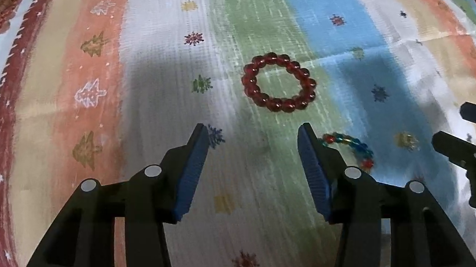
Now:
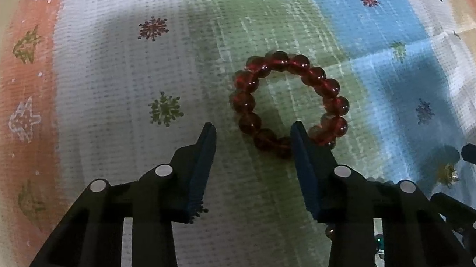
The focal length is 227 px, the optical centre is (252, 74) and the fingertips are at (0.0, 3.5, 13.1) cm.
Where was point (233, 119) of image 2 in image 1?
[243, 90]
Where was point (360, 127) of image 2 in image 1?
[326, 99]
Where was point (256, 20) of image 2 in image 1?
[257, 35]
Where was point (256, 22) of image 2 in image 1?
[257, 37]
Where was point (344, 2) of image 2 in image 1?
[318, 23]
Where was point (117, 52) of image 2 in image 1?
[170, 51]
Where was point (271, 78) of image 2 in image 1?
[266, 68]
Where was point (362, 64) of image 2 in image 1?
[327, 61]
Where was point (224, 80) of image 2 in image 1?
[238, 69]
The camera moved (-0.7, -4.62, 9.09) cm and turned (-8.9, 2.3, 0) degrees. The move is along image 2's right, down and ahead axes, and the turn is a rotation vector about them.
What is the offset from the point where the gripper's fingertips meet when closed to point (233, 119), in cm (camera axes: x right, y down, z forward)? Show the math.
In image 1: (243, 90)
Lens distortion: small
Without the rotation = (243, 90) rotated by (8.9, -2.3, 0) degrees = (234, 55)
Parallax in y = 55 - 119 = -64 px
Pixels from centre = 55 - 74 = -19 px
Depth = (focal length × move down - pixels from centre × move ahead) / parallax = (227 × (-4.62) - (-19) × 9.09) / (-64) = (-1048.74 - (-172.71)) / (-64) = -876.03 / (-64) = 13.7 cm
Right of the camera = (x - centre x) × depth / focal length = (233 - 252) × 13.7 / 227 = -1.1 cm
Down from the camera = (y - centre y) × depth / focal length = (119 - 74) × 13.7 / 227 = 2.7 cm
Offset = (right, down, depth) - fingertips = (-1.1, 2.7, 13.7) - (0.0, 3.5, 13.1) = (-1.1, -0.8, 0.6) cm
Between the fingers? maybe
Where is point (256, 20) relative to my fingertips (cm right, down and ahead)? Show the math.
In image 1: (257, 35)
Lens distortion: small
Without the rotation = (257, 35) rotated by (8.9, -2.3, 0) degrees = (248, -3)
Parallax in y = -3 - 20 = -23 px
Pixels from centre = -3 - 74 = -77 px
Depth = (focal length × move down - pixels from centre × move ahead) / parallax = (227 × (-4.62) - (-77) × 9.09) / (-23) = (-1048.74 - (-699.93)) / (-23) = -348.81 / (-23) = 15.2 cm
Right of the camera = (x - centre x) × depth / focal length = (256 - 252) × 15.2 / 227 = 0.3 cm
Down from the camera = (y - centre y) × depth / focal length = (20 - 74) × 15.2 / 227 = -3.6 cm
Offset = (right, down, depth) - fingertips = (0.3, -3.6, 15.2) - (0.0, 3.5, 13.1) = (0.3, -7.1, 2.1) cm
Between the fingers? no
